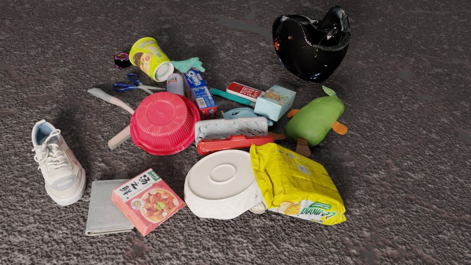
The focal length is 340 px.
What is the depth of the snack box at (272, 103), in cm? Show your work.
Edge pixels: (258, 96), (290, 108)
True size across the line of sight ≈ 10.1 cm
Apparent size = sqrt((290 - 258)^2 + (108 - 96)^2) = 34 px
Distance = focal length * true size / apparent size = 340 * 10.1 / 34 = 101.0 cm
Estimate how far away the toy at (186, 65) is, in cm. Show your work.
Edge pixels: (172, 64), (202, 63)
True size across the line of sight ≈ 9.3 cm
Apparent size = sqrt((202 - 172)^2 + (64 - 63)^2) = 30 px
Distance = focal length * true size / apparent size = 340 * 9.3 / 30 = 105.4 cm
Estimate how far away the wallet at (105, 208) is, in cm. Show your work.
Edge pixels: (110, 179), (110, 233)
True size across the line of sight ≈ 11.9 cm
Apparent size = 233 - 179 = 54 px
Distance = focal length * true size / apparent size = 340 * 11.9 / 54 = 74.9 cm
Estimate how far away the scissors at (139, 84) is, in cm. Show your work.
Edge pixels: (112, 85), (165, 88)
True size across the line of sight ≈ 16.6 cm
Apparent size = sqrt((165 - 112)^2 + (88 - 85)^2) = 53 px
Distance = focal length * true size / apparent size = 340 * 16.6 / 53 = 106.5 cm
